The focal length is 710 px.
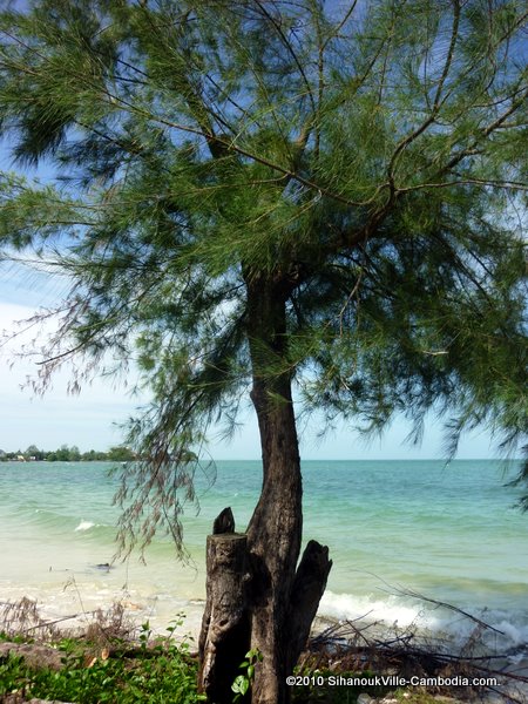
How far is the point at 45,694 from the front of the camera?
2572 mm

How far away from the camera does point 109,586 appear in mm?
5793

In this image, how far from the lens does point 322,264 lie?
2.92m

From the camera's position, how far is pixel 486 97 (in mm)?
2266

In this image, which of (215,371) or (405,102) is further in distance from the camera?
(215,371)

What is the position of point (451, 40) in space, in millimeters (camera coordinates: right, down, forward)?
(571, -950, 2158)

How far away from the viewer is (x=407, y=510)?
45.6ft

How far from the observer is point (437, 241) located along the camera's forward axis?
306 centimetres

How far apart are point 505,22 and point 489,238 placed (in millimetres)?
1063

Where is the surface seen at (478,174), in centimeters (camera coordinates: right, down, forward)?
(76, -63, 252)

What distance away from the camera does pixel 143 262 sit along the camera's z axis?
298 cm

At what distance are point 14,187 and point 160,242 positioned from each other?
2.02 feet

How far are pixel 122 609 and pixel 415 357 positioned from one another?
2073mm

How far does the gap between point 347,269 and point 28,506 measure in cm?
1164

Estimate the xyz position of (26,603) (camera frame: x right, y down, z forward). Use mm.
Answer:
(-1348, 1428, 4016)

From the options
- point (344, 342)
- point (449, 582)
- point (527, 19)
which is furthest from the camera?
point (449, 582)

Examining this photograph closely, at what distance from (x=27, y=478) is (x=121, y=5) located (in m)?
26.0

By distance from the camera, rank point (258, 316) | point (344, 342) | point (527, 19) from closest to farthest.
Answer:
point (527, 19), point (344, 342), point (258, 316)

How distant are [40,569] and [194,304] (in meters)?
4.48

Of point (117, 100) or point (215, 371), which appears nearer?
point (117, 100)

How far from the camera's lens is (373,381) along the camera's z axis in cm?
275

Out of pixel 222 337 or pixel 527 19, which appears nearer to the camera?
pixel 527 19

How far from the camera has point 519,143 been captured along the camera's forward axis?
91.4 inches
